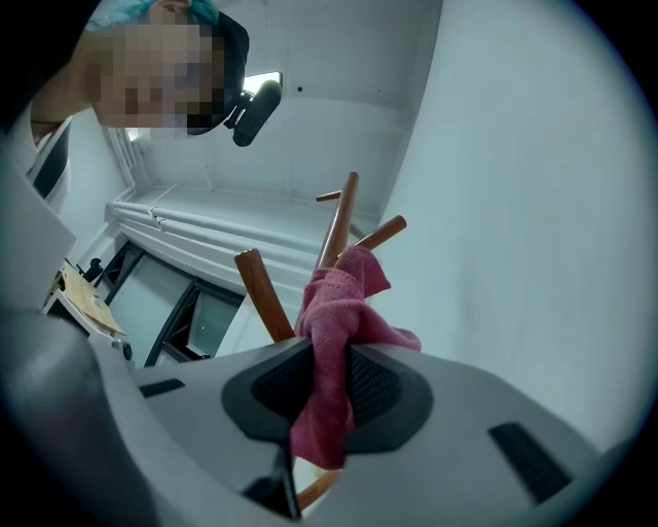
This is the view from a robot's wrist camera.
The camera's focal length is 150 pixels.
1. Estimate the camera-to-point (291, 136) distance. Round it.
1.5 m
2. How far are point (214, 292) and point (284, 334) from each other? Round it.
1.7 m
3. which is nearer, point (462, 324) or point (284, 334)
Point (284, 334)
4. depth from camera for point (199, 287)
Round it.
1.4 m
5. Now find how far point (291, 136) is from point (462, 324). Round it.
2.1 m
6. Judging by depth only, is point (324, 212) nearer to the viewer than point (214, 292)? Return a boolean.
False
